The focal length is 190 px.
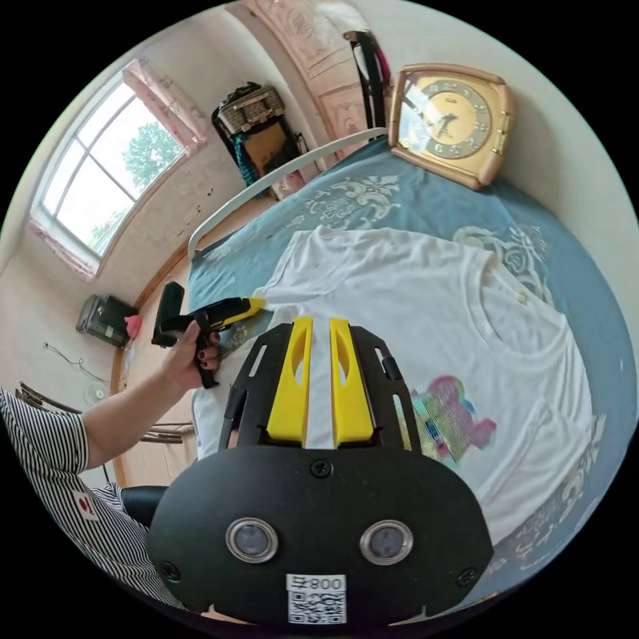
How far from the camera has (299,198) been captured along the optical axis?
1.853ft

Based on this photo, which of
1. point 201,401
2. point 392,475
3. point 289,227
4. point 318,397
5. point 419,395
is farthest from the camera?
point 289,227

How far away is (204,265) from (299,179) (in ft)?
5.66

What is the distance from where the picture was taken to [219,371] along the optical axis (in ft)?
1.20

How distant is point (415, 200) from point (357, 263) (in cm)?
26.6

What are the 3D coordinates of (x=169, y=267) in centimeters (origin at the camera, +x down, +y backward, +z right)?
(-105.2, -262.6, -280.8)

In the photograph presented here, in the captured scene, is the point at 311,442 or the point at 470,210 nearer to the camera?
the point at 311,442

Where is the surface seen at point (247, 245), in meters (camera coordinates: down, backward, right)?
(-0.256, -0.546, -0.243)

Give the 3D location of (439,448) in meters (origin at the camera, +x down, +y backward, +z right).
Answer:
(0.173, -0.196, 0.164)

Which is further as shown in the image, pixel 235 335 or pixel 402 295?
pixel 235 335

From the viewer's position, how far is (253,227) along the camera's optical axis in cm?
58.3

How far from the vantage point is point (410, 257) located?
322 millimetres

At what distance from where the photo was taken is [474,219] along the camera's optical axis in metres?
0.30

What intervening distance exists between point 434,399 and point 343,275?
271 mm

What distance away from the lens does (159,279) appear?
266.7cm

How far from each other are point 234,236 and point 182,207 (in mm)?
2688

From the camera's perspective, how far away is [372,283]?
330mm

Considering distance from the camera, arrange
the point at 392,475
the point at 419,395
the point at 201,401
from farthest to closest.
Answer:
the point at 201,401
the point at 419,395
the point at 392,475

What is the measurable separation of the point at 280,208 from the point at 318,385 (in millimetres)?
606

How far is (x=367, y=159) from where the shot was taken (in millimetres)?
543

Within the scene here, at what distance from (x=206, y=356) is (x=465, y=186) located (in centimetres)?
77.6

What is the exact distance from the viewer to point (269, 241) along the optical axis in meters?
0.51

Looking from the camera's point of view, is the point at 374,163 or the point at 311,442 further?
the point at 374,163
